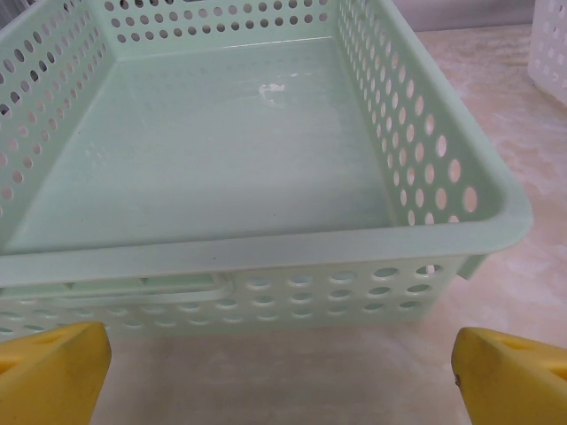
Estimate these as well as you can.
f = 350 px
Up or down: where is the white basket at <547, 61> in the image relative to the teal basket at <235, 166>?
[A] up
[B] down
A
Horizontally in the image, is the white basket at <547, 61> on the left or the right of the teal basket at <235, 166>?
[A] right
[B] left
A
